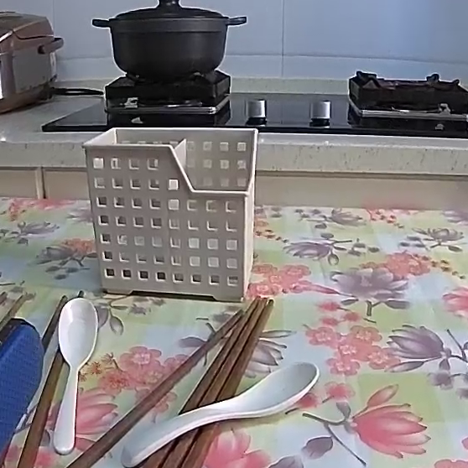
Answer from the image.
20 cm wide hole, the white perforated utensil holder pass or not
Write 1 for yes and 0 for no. 1
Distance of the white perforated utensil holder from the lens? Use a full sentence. The camera sees the white perforated utensil holder at a depth of 44.6 cm.
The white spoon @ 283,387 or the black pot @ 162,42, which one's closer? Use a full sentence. From the camera's viewpoint, the closer of the black pot @ 162,42 and the white spoon @ 283,387 is the white spoon.
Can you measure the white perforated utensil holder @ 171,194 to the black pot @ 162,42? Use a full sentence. The black pot @ 162,42 lies at a distance from the white perforated utensil holder @ 171,194 of about 53.3 cm.
